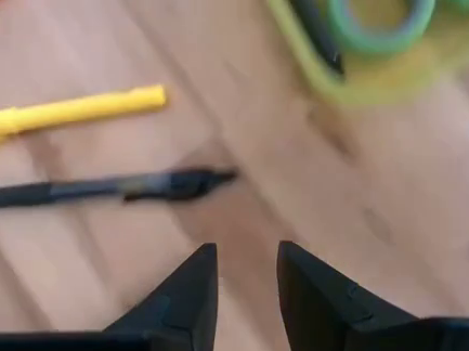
1. In which direction, right or left, would the yellow pen at column 23, row 117 travel across the frame if it were taken away from the middle?
Left.
2. Seen from the wrist camera, if the arm fetches the black pen at column 92, row 189 and brings it back to the gripper's starting point, is the trip out a move to the left?
Yes.
3. Which way, left or right, should a helper shove the black pen at column 92, row 189, as seen by the camera, so the gap between it and the gripper grows?
Left.
